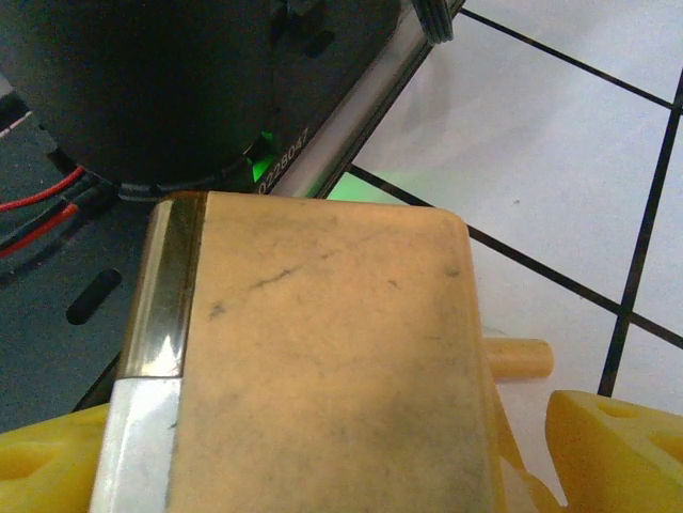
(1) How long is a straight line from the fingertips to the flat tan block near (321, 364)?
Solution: The flat tan block near (321, 364) is 0.032 m away.
